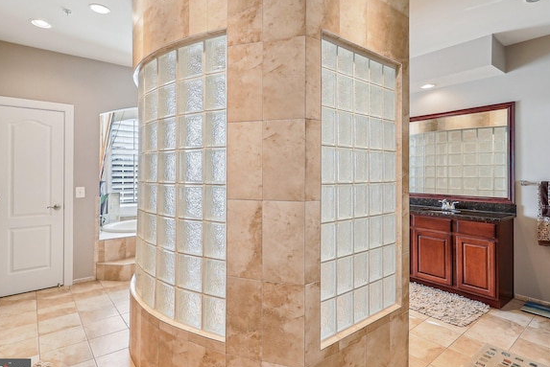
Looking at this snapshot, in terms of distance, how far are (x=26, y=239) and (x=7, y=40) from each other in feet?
6.90

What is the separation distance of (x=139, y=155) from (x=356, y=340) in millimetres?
1805

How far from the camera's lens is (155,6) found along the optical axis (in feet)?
6.42

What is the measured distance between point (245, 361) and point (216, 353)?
0.16 metres

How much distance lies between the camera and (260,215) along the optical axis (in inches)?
63.1

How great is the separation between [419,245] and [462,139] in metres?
1.34

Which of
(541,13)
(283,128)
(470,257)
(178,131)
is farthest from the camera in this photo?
(470,257)

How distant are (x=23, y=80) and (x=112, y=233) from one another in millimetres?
2166

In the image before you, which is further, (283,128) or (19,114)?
(19,114)

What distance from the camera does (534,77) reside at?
327 centimetres

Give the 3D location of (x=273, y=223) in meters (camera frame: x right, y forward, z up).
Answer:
(-0.01, 1.59, -0.20)

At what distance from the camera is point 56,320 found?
2.91 m

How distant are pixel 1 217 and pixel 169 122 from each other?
9.03 feet

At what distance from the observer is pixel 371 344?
75.4 inches

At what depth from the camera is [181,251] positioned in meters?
1.86

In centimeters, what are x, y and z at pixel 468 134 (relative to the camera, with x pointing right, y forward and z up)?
(223, 376, 57)

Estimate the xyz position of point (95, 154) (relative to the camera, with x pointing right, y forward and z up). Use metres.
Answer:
(-2.18, 3.92, 0.35)

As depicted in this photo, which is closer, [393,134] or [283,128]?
[283,128]

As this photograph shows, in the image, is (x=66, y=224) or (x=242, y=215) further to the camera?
(x=66, y=224)

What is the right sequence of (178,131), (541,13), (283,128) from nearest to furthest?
(283,128)
(178,131)
(541,13)

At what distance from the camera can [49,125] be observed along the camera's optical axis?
11.8 ft

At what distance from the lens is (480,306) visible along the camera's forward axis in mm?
3218

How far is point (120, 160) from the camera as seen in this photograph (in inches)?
214
